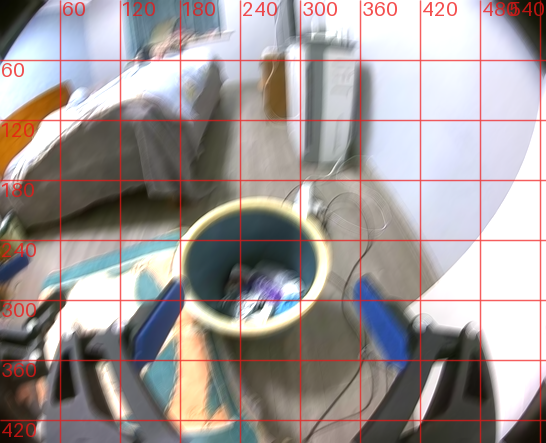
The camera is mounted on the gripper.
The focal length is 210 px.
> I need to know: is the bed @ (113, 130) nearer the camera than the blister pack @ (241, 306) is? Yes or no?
No
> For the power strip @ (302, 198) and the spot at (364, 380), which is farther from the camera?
The power strip @ (302, 198) is farther.
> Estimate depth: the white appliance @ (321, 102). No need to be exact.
Close to 75 cm.
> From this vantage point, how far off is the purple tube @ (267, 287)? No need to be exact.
Roughly 46 cm.
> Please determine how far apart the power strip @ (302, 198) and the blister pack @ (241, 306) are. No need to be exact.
Looks like 43 cm.
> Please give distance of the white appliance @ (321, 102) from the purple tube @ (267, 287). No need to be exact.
About 74 cm, straight-line.
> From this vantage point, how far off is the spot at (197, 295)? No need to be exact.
Roughly 34 cm from the viewpoint.
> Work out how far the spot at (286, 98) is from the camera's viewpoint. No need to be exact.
Its depth is about 128 cm.
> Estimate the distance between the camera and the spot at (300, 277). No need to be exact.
The camera is 47 cm from the spot at (300, 277).
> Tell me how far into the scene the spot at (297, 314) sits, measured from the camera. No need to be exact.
About 26 cm.
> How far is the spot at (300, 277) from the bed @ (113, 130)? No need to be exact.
~79 cm
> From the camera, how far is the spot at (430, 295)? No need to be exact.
Estimated at 34 cm.
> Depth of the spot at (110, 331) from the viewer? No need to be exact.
6 cm from the camera.
